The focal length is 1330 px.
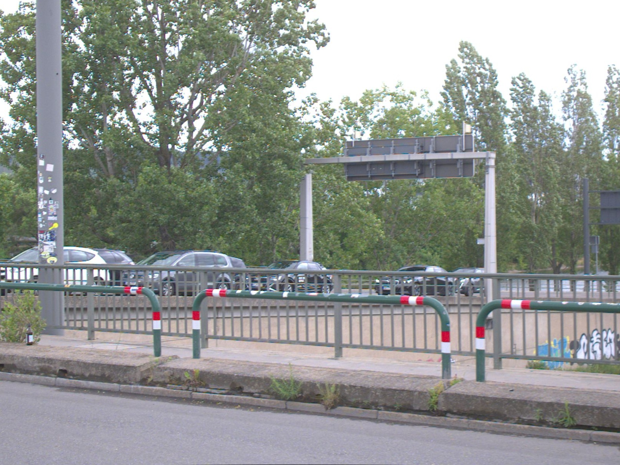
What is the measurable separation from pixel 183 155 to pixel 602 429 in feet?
198

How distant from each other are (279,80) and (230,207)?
21.2ft

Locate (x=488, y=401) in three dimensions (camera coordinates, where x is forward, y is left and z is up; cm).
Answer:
(1068, -143, -134)

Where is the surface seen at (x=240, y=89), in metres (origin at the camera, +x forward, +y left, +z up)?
(67.32, 3.51, 7.22)

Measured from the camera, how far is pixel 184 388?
12852 mm

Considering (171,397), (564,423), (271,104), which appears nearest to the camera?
(564,423)

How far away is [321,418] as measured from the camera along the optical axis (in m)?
11.6

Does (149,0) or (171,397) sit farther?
(149,0)

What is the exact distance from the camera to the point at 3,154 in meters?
65.3

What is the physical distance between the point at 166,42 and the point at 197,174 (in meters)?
6.47

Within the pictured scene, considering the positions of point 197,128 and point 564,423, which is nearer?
point 564,423

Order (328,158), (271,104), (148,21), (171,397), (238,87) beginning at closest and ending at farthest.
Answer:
1. (171,397)
2. (148,21)
3. (271,104)
4. (238,87)
5. (328,158)

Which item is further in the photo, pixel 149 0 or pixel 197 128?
pixel 149 0

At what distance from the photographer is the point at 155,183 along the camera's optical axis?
60.4 meters

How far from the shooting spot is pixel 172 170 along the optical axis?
61.8 meters

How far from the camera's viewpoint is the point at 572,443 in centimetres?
1012

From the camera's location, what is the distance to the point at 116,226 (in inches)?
2557

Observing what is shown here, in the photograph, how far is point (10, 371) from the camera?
1447 cm

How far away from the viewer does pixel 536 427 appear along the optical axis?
1044 centimetres

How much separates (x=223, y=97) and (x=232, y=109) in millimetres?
4269

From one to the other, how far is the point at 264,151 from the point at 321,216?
5890mm

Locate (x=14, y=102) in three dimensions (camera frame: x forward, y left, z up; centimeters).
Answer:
(6446, 1442, 630)

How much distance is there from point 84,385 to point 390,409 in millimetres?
3834
